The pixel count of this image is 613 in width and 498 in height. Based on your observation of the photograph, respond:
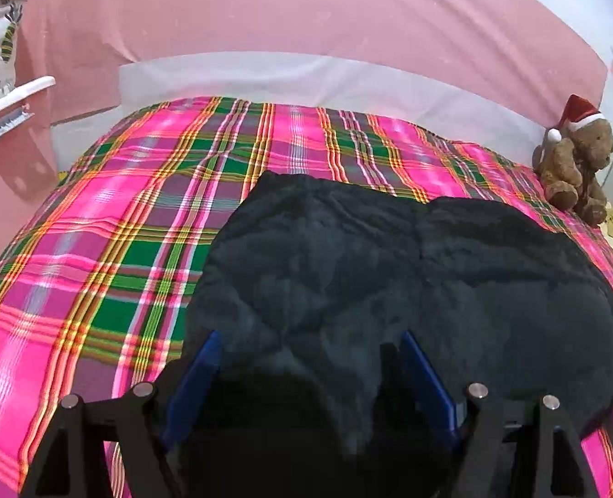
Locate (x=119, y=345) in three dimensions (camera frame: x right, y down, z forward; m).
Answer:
(-0.145, 0.073, 0.173)

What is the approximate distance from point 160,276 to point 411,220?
0.726ft

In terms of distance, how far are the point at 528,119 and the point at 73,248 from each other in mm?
1194

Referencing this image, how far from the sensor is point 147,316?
20.1 centimetres

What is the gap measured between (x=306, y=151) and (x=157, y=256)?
1.069 feet

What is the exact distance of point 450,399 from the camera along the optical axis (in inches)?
2.52

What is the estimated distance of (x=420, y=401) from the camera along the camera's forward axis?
0.266 feet

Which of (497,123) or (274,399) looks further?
(497,123)

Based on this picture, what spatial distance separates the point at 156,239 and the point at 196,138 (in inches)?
10.61

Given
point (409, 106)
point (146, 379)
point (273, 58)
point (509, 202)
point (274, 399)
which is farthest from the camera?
point (409, 106)

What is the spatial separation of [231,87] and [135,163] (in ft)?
1.35

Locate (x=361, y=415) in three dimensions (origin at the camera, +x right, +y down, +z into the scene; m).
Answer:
(0.023, 0.070, 0.102)

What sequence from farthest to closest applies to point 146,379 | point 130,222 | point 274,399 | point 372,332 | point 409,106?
point 409,106 → point 130,222 → point 146,379 → point 372,332 → point 274,399

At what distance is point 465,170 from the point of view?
0.59 meters

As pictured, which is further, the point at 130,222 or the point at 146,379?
the point at 130,222

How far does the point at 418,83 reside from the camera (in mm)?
642

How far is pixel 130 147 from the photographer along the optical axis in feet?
1.33

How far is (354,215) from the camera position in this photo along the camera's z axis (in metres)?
0.19

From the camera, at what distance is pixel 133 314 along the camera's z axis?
19.8 centimetres

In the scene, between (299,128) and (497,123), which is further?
(497,123)

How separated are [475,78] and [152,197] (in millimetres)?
874

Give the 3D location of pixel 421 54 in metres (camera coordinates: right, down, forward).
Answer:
(0.311, -0.532, 0.584)

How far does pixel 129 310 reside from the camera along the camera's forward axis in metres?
0.20
